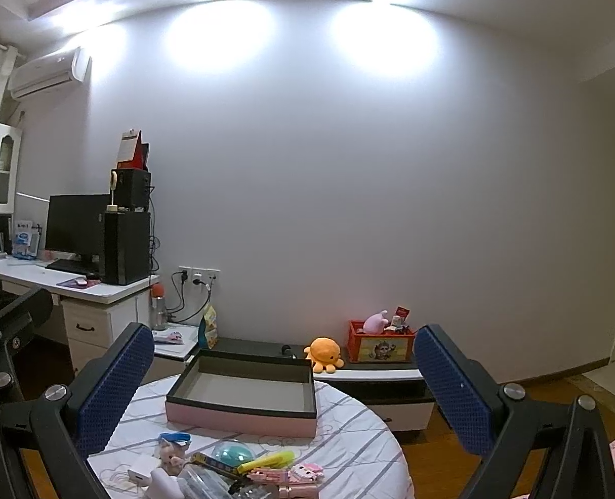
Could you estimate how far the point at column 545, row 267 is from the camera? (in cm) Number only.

170

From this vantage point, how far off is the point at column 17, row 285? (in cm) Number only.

111

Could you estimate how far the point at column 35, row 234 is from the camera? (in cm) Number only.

162

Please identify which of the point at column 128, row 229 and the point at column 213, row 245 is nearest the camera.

point at column 128, row 229

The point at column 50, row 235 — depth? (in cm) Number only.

147

